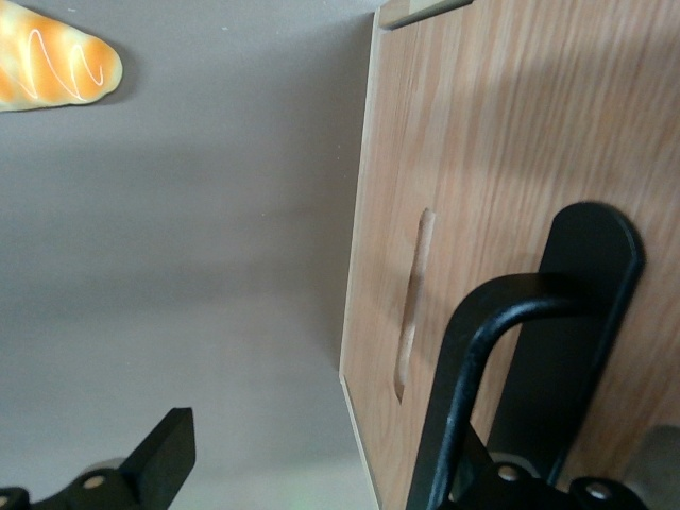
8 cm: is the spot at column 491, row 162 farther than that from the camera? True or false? True
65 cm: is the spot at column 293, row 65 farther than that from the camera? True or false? False
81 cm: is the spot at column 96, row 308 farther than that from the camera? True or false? False
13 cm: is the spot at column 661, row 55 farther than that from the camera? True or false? False
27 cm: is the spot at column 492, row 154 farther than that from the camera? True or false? False
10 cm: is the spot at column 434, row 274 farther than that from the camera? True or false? True
